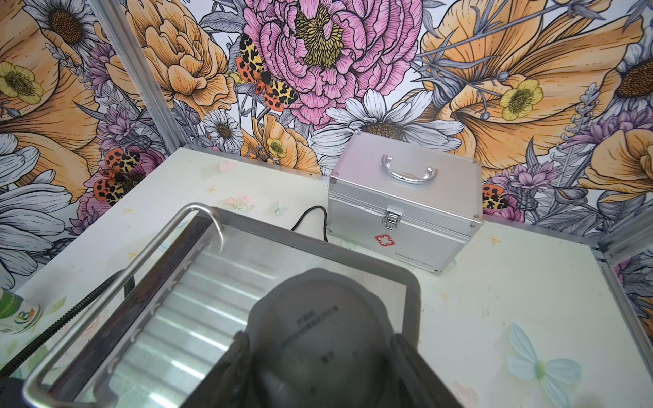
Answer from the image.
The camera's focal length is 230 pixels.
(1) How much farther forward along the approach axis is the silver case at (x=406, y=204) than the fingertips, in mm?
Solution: Roughly 293 millimetres ahead of the tips.
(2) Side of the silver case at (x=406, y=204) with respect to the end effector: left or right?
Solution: I'm going with right.
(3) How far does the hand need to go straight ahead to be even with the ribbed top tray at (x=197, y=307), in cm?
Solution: It's 5.5 centimetres.
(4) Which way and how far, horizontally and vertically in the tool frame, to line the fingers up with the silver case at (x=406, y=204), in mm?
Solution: It's 143 millimetres right and 73 millimetres down.
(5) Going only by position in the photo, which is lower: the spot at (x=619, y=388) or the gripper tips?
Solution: The spot at (x=619, y=388) is lower in the photo.
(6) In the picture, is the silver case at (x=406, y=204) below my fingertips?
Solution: No.
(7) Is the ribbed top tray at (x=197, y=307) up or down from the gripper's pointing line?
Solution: The gripper should go down.
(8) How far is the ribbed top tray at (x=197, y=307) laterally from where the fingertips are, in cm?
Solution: 8.9 centimetres left.
